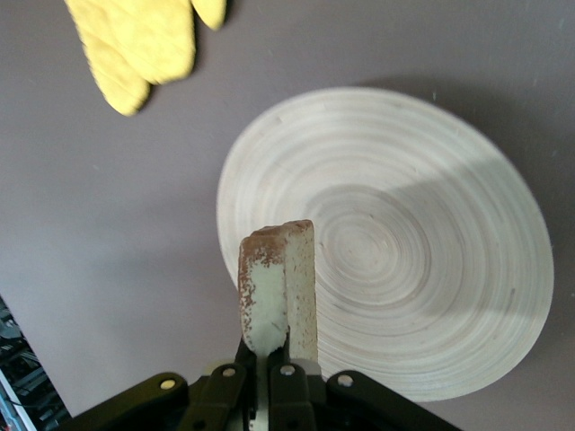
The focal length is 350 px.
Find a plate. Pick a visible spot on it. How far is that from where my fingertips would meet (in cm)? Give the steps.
Where the fingertips would meet: pixel (266, 343), depth ≈ 16.4 cm
Plate: pixel (434, 260), depth ≈ 30.3 cm
Forward = object depth − fingertip depth = 30.3 − 16.4 = 13.9 cm
Right of the fingertips ≈ 13.7 cm
Down from the fingertips ≈ -2.1 cm
Total distance = √(forward² + right² + down²) = √(13.9² + 13.7² + (-2.1)²) = 19.6 cm
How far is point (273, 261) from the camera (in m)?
0.14
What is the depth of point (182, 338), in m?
0.61
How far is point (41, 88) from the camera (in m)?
0.56
